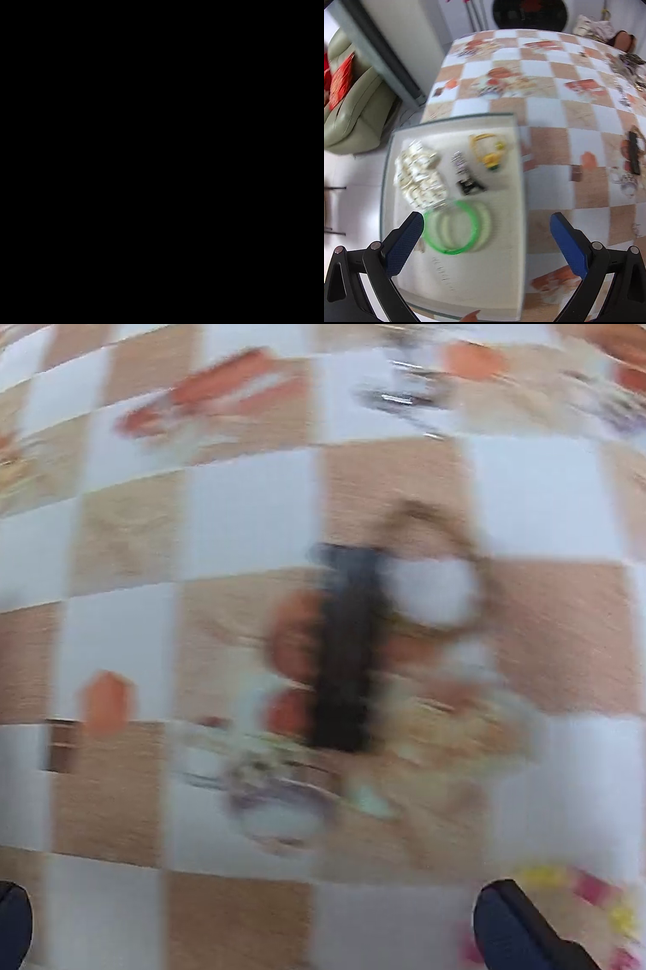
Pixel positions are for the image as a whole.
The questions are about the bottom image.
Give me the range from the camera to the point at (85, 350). 11.8 inches
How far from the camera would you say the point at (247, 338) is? 10.6 inches
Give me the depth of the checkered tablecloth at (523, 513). 8.3 inches
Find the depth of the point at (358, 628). 8.0 inches
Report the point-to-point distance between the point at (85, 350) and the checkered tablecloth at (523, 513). 11.8 inches
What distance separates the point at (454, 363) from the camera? 9.3 inches
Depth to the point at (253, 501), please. 9.3 inches
